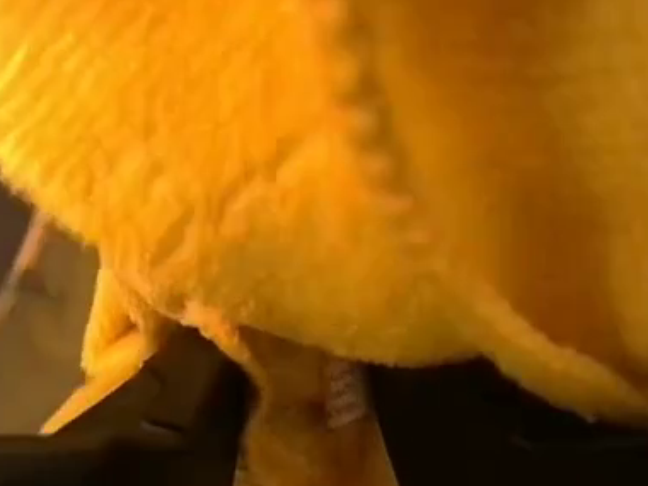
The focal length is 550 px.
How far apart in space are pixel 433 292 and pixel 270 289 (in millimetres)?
20

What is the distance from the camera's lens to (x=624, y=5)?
0.066m

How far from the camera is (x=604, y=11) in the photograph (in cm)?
6.7

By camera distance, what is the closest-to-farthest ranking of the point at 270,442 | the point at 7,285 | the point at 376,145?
the point at 376,145 → the point at 270,442 → the point at 7,285

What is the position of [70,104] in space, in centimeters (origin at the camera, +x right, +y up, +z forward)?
(-3.0, 1.6, 6.2)

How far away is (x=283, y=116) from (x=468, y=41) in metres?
0.024

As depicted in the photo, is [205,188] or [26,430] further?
[26,430]

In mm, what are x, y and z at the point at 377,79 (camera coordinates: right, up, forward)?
(6, 18, 62)

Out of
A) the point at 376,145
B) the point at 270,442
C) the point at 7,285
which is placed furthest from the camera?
the point at 7,285

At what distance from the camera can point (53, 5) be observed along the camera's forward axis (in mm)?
58

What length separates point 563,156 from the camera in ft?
0.237

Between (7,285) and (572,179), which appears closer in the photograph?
(572,179)

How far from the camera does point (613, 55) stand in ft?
0.222

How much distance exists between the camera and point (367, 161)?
0.206 feet

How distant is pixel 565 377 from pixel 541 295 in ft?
0.037

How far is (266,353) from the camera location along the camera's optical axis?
0.080m

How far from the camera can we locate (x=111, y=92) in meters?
0.062

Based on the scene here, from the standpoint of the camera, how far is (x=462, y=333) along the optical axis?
7.0 centimetres

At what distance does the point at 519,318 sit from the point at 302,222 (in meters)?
0.028

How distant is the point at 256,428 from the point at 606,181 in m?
0.060

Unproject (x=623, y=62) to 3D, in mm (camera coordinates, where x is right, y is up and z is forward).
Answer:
(34, 21, 68)

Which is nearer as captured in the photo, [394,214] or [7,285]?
[394,214]

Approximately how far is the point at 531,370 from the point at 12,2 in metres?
0.073
